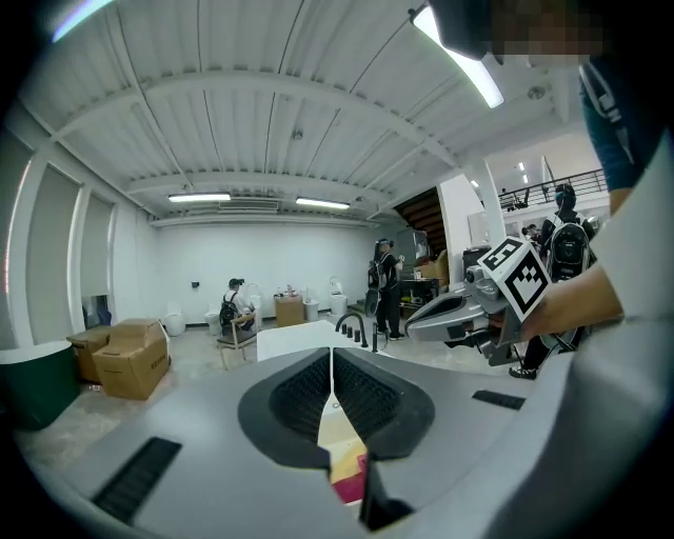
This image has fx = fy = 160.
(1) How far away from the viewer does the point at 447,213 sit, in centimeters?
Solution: Around 247.0 centimeters.
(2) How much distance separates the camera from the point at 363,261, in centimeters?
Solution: Approximately 473.2 centimeters.
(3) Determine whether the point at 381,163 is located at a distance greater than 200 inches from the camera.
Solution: No
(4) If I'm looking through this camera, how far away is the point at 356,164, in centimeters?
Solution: Somewhere near 228.3 centimeters.
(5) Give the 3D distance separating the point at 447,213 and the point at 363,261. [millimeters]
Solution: Around 2665 millimeters.
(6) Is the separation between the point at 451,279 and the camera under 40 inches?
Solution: No
